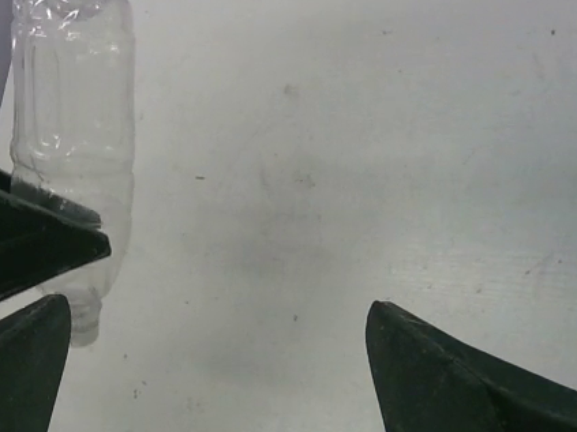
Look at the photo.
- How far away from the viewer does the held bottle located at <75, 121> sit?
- 0.257 m
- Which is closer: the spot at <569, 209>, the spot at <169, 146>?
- the spot at <569, 209>
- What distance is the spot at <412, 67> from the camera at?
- 0.491 m
